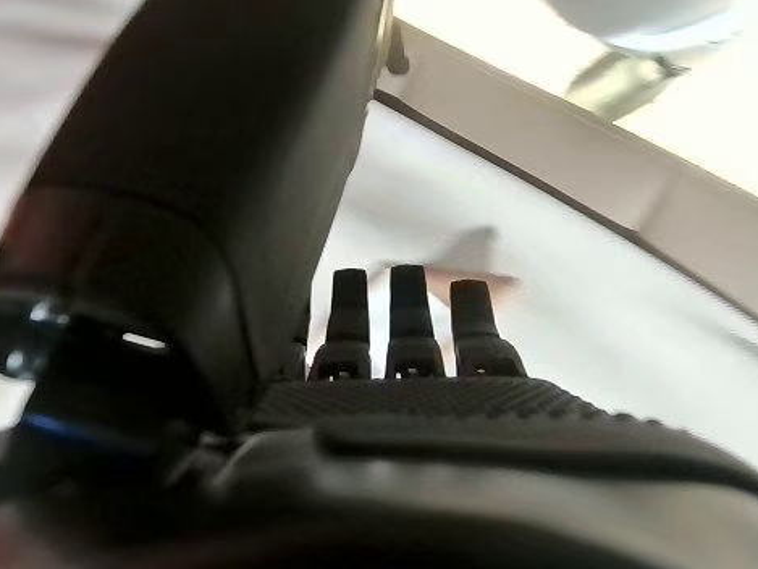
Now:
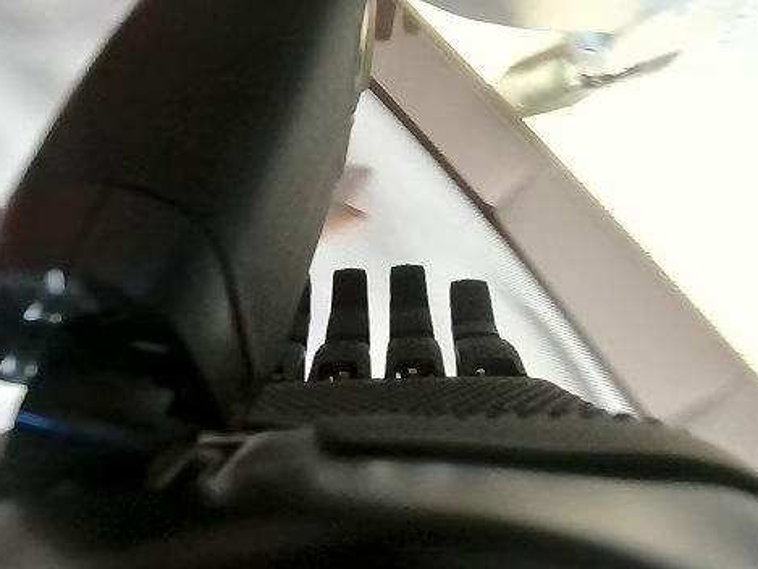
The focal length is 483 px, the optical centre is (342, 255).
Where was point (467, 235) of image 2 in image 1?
[626, 268]
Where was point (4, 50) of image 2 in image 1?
hidden
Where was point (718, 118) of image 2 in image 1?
out of view
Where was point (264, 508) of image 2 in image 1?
on the gripper
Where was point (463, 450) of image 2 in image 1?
on the gripper
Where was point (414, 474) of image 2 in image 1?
on the gripper
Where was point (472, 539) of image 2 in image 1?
on the gripper
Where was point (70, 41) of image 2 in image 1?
hidden
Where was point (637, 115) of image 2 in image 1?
[747, 91]
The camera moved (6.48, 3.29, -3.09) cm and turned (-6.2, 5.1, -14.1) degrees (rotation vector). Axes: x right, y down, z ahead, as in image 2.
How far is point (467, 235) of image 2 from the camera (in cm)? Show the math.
Match in image 1: (626, 268)
Lens distortion: small
With the camera's turn undone = (626, 268) rotated by (6.2, -5.1, 14.1) degrees = (565, 277)
Disparity in x = 565 - 467 = 98 px
Pixels from centre = 565 - 342 = 223 px
Depth = (focal length × move right - pixels from centre × move ahead) / disparity = (483 × 6.48 - 223 × (-3.09)) / 98 = (3129.84 - (-689.07)) / 98 = 3818.91 / 98 = 39.0 cm
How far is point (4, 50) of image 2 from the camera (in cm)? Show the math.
Match in image 1: hidden, so can't triangulate
Depth by eye ≈ 36.4 cm
